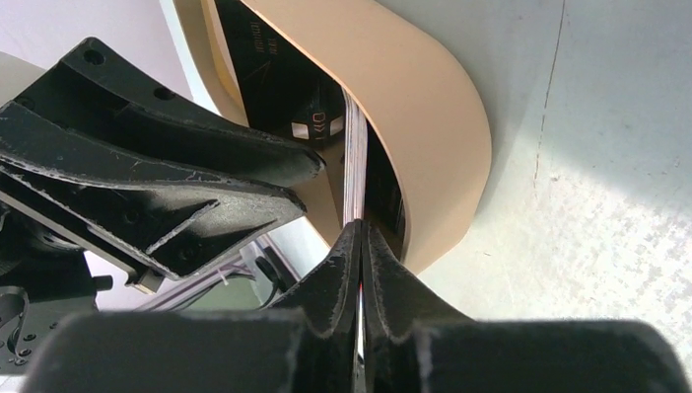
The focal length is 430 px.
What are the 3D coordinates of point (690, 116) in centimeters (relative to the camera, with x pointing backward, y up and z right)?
(-8.6, 1.7, 7.4)

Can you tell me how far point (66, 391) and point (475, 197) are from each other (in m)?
0.13

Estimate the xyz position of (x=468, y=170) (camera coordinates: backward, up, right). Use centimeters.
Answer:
(-12.8, 0.8, 3.7)

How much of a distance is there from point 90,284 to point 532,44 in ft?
0.94

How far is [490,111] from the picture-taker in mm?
134

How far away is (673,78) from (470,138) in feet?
0.17

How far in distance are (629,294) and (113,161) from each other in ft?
0.61

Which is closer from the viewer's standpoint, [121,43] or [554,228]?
[554,228]

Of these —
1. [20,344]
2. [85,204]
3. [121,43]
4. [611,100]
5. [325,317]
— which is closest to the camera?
[325,317]

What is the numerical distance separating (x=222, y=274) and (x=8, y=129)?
736mm

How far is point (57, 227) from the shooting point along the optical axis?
0.615ft

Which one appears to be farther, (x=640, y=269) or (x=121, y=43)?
(x=121, y=43)

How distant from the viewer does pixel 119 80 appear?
0.625ft

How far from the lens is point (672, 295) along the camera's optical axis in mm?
110

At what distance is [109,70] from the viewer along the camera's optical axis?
0.19 metres

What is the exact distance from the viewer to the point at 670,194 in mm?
98

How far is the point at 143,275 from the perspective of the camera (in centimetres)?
20.3

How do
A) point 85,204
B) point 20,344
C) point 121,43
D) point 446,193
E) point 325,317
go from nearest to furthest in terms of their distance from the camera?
point 325,317 → point 446,193 → point 85,204 → point 20,344 → point 121,43

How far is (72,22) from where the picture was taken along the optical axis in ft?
1.53

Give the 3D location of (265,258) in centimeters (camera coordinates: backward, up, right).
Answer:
(-56.2, -8.0, -10.3)

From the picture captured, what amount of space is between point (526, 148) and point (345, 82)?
0.06m

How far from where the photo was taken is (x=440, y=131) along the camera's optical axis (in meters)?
0.12

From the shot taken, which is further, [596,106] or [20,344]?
[20,344]
